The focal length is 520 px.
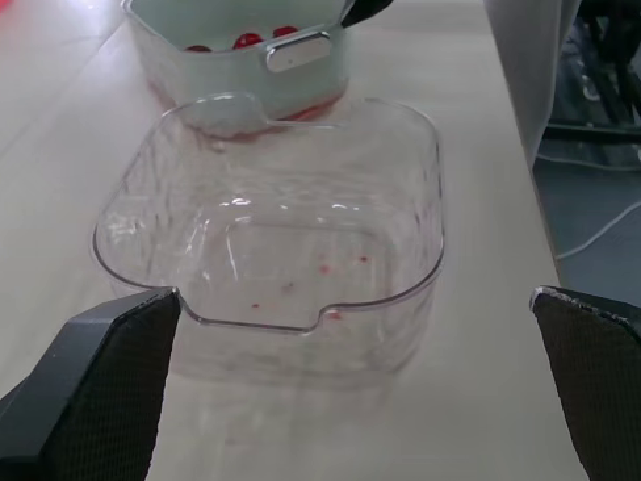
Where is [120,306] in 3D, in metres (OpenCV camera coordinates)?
(-0.032, 0.011, 0.082)

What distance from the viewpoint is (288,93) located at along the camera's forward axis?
0.381 m

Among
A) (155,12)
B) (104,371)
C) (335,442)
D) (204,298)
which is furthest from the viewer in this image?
(155,12)

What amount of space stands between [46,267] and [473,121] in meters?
0.320

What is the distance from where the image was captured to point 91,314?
0.078 meters

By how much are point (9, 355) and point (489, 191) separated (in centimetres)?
29.8

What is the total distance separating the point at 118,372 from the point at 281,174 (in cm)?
28.5

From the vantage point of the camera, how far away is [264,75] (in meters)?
0.357

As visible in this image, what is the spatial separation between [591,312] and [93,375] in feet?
0.242

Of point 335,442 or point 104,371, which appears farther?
point 335,442

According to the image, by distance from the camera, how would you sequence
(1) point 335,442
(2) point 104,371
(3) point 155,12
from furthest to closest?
(3) point 155,12 > (1) point 335,442 > (2) point 104,371

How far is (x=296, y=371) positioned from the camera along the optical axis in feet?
0.799

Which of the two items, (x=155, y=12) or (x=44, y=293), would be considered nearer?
(x=44, y=293)

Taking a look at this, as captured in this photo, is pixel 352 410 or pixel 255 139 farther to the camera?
pixel 255 139

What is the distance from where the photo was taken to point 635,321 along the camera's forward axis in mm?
74

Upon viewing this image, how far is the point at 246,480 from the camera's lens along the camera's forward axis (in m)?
0.206

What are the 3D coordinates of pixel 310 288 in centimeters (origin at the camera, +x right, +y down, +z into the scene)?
(-0.5, 2.7, 28.2)

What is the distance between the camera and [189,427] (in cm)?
22.2

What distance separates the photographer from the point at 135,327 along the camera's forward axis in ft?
0.254

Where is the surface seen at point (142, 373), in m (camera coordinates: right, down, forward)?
(-0.028, 0.021, 0.078)

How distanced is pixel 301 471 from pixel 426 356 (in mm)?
82

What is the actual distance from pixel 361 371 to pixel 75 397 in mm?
195

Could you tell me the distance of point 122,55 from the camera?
0.505 m
